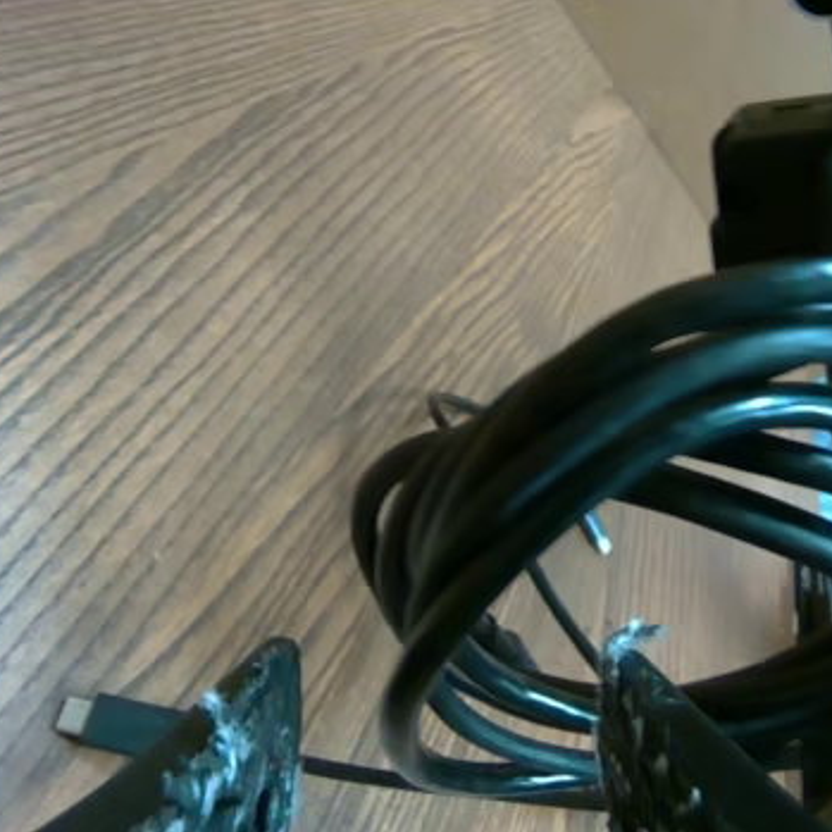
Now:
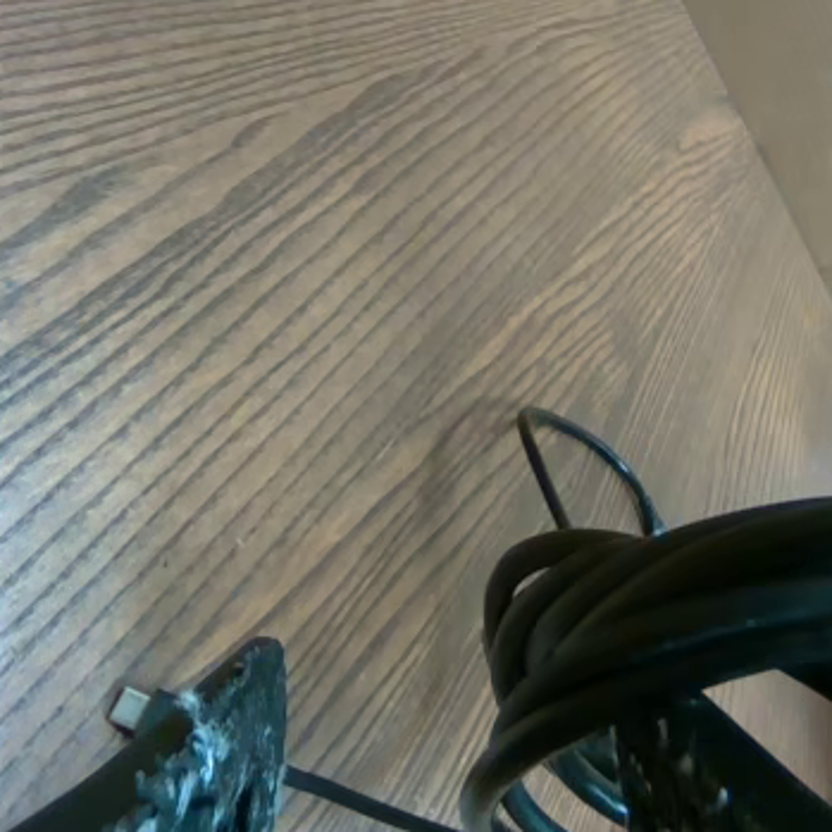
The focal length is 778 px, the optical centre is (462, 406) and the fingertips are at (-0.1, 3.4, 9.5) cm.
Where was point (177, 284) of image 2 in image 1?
[67, 315]
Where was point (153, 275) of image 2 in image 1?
[41, 308]
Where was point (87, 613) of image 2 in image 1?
[4, 640]
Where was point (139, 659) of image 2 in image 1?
[64, 678]
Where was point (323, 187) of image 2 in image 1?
[209, 208]
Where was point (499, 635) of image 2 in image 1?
[378, 568]
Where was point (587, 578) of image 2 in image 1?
[435, 473]
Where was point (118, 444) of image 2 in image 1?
[20, 474]
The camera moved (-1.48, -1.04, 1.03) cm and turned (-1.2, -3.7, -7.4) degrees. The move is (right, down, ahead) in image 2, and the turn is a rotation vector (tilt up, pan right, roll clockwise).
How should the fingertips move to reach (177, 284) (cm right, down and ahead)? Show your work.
Same point in image 1: (67, 315)
Lens distortion: small
Without the rotation = (67, 315) rotated by (1.2, 3.7, 7.4) degrees = (142, 256)
Disparity in x = 142 - 177 = -35 px
Pixels from centre = 142 - 462 = -320 px
Depth = (focal length * move right - pixels from centre * move ahead) / disparity = (778 * (-1.48) - (-320) * 1.03) / (-35) = (-1151.44 - (-329.6)) / (-35) = -821.84 / (-35) = 23.5 cm
Right of the camera = (x - centre x) * depth / focal length = (177 - 462) * 23.5 / 778 = -8.6 cm
Down from the camera = (y - centre y) * depth / focal length = (284 - 406) * 23.5 / 778 = -3.7 cm
Offset = (right, down, depth) - fingertips = (-8.6, -3.7, 23.5) - (-0.1, 3.4, 9.5) = (-8.5, -7.1, 14.0) cm
If I closed now, would that point be between the fingertips? no
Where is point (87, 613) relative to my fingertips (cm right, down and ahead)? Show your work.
Same point in image 1: (4, 640)
Lens distortion: small
Without the rotation = (4, 640) rotated by (1.2, 3.7, 7.4) degrees = (47, 559)
Disparity in y = 559 - 613 = -54 px
Pixels from centre = 559 - 406 = 153 px
Depth = (focal length * move down - pixels from centre * move ahead) / disparity = (778 * (-1.04) - 153 * 1.03) / (-54) = (-809.12 - 157.59) / (-54) = -966.71 / (-54) = 17.9 cm
Right of the camera = (x - centre x) * depth / focal length = (87 - 462) * 17.9 / 778 = -8.6 cm
Down from the camera = (y - centre y) * depth / focal length = (613 - 406) * 17.9 / 778 = 4.8 cm
Offset = (right, down, depth) - fingertips = (-8.6, 4.8, 17.9) - (-0.1, 3.4, 9.5) = (-8.5, 1.4, 8.4) cm
If I closed now, would that point be between the fingertips? no
